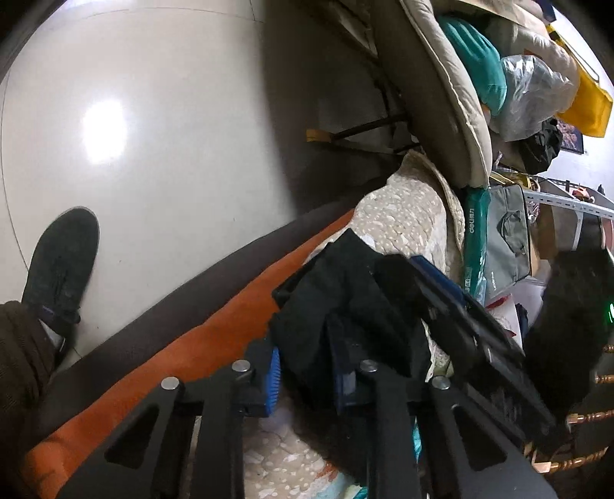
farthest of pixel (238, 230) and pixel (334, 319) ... pixel (238, 230)
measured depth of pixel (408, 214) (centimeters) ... 29.4
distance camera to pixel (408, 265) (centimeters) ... 11.6
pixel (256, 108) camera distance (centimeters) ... 44.9
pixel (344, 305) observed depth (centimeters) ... 12.1
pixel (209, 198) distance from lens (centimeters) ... 40.1
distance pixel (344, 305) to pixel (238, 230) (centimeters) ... 38.4
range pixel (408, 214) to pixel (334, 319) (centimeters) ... 24.0
